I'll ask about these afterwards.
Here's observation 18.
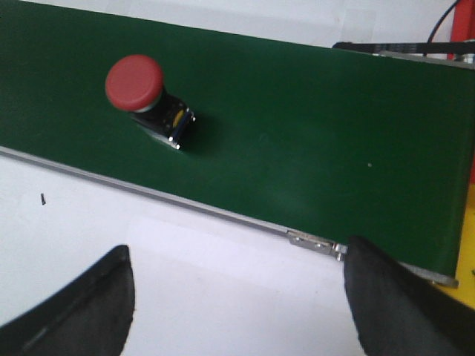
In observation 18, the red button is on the left.
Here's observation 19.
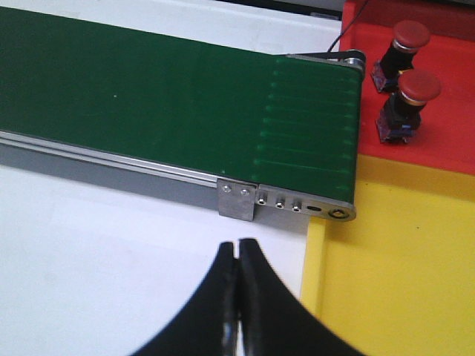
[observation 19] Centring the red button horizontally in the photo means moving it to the left.
